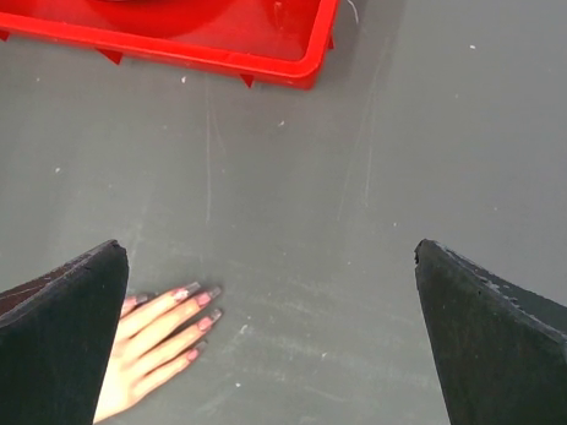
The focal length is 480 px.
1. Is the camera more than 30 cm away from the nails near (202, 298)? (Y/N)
Y.
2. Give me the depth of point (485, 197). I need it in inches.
16.2 in.
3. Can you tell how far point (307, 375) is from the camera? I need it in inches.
16.6 in.
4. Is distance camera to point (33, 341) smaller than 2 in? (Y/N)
N.
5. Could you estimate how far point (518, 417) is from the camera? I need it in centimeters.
8.8 cm.
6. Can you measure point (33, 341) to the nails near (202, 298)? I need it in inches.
13.5 in.
